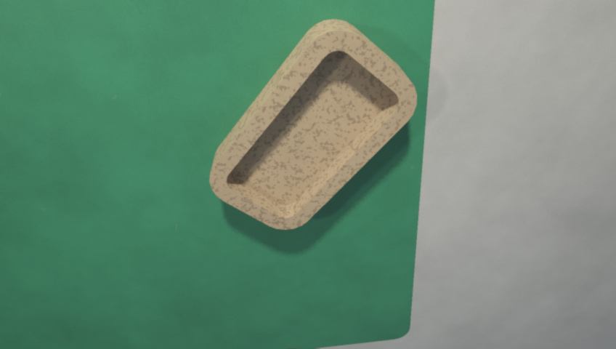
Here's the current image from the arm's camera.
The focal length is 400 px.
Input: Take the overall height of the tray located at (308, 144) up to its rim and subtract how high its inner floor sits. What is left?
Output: 0.5 inches
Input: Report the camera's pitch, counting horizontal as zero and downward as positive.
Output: 56°
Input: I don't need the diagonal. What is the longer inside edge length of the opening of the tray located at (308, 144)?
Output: 3.7 inches
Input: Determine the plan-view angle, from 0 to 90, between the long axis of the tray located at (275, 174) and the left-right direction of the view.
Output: 51°
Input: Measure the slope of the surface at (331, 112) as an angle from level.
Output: 0°
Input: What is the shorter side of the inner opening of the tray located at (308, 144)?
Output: 1.8 inches
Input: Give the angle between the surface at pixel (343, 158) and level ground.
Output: 89°
